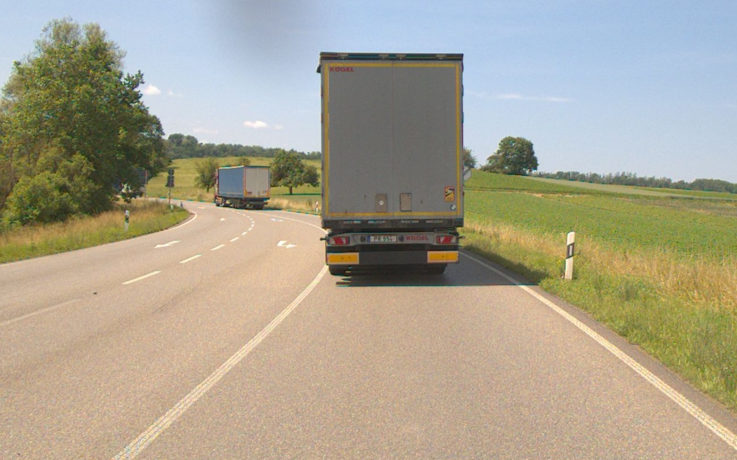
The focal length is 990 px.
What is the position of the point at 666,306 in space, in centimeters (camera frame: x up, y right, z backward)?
(-102, 414, -1350)

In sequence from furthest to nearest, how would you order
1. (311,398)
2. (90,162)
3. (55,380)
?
(90,162) → (55,380) → (311,398)

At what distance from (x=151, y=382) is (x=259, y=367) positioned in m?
1.08

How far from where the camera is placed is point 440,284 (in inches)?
688

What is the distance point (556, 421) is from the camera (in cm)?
702

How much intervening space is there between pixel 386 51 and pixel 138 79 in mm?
67342

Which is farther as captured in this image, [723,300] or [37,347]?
[723,300]

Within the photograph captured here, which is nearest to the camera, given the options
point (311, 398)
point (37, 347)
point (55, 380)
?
point (311, 398)

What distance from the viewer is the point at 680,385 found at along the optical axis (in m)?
8.31

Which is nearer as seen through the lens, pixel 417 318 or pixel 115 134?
pixel 417 318

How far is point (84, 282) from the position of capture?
18571 millimetres

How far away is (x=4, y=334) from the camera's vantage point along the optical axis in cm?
1153

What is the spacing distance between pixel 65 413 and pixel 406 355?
371 centimetres

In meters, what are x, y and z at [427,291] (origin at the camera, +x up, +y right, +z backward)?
(-0.99, 1.01, -16.68)

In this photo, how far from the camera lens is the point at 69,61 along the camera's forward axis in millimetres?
75389

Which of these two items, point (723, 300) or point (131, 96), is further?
point (131, 96)

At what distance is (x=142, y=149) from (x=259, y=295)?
221ft

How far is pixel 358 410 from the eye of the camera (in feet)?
24.1

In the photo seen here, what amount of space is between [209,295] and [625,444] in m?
10.8

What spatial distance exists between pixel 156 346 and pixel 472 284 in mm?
8219

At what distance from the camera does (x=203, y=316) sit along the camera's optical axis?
524 inches

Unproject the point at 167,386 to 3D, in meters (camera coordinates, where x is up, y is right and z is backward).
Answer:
(-1.22, -1.64, -8.32)

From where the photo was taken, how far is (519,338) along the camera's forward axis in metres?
11.1
